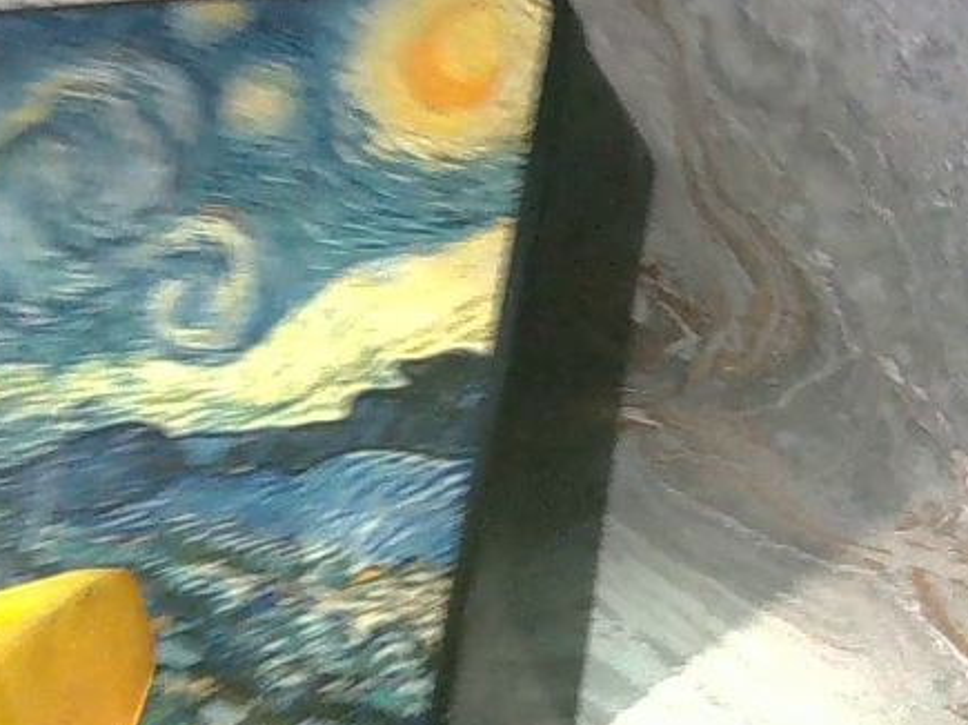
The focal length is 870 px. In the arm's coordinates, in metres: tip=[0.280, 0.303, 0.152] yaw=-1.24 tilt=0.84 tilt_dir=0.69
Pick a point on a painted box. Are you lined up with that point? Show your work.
Painted box: at (236, 290)
Where the gripper would land if lowered vertically: (767, 586)
Error right in the image ≈ -0.093 m
Error up in the image ≈ 0.063 m
Image right, in the arm's axes = (cos(yaw), sin(yaw)) = (cos(-1.24), sin(-1.24)) = (0.325, -0.946)
Image up, in the arm's axes = (-sin(yaw), cos(yaw)) = (0.946, 0.325)
Move = error right × image right + error up × image up = -0.093 × (0.325, -0.946) + 0.063 × (0.946, 0.325) = (0.029, 0.108) m
Target = tip + move = (0.280, 0.303) + (0.029, 0.108) = (0.309, 0.411) m
Distance to move = √(0.029² + 0.108²) = 0.112 m
Lined up (within 0.02 m)? 0.112 ≥ 0.02, so no
